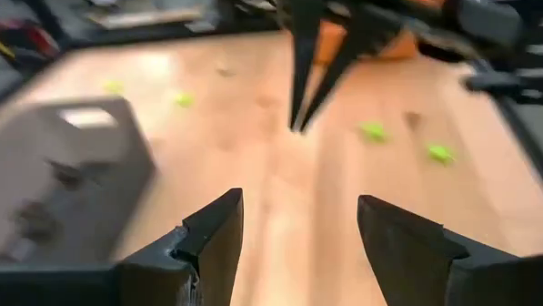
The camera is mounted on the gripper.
what is distance of the grey tray located at <56, 172> to the camera
I need it in cm. Answer in a sentence.
I'd say 33.0 cm.
Let me know the depth of point <359, 50>. I need it in cm. Answer in a sentence.
I'd say 16.5 cm.
Point <500, 83> — depth? I need it in cm. Answer in a sentence.
Its depth is about 32.9 cm.
From where the camera stands, is point <240, 131> or point <286, 264> closer? Answer in a sentence.
Point <286, 264> is nearer.
Looking at this photo, what's the depth of point <277, 238>? I need it in cm. Answer in a sentence.
Its depth is about 24.4 cm.
Which is the far one, point <146, 48> or point <365, 222>? Answer in a sentence.
Point <146, 48> lies farther out.
